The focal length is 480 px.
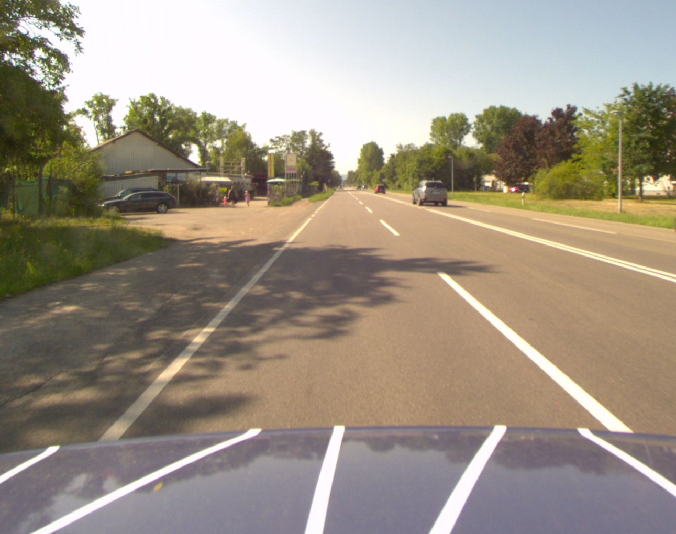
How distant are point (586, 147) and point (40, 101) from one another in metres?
45.0

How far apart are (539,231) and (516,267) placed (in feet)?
23.3

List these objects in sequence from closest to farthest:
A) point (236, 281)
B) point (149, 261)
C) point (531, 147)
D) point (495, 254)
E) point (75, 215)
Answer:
1. point (236, 281)
2. point (495, 254)
3. point (149, 261)
4. point (75, 215)
5. point (531, 147)

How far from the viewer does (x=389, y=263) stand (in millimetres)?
9964

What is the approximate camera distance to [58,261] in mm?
9387

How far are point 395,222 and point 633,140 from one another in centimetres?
2365

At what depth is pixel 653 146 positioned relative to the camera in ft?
103

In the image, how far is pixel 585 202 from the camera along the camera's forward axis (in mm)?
32575

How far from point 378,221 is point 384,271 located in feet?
36.8

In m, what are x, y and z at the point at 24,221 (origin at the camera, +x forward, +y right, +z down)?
(19.41, -12.72, -1.92)

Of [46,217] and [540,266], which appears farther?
[46,217]

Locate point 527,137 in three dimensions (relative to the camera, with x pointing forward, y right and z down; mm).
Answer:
(57584, 23742, -16245)

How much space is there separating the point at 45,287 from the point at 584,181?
39828 millimetres

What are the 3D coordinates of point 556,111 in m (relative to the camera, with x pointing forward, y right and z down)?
(50.34, 24.22, -17.13)

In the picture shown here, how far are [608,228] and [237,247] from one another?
12.9 m

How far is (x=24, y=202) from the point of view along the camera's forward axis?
20.2 meters

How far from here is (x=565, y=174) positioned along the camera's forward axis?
37.9 metres

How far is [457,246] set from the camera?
11914 millimetres

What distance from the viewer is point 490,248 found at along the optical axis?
11.5 metres

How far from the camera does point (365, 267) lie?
952cm

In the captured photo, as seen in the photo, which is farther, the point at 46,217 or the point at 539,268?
the point at 46,217

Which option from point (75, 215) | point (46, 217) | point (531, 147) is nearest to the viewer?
point (46, 217)
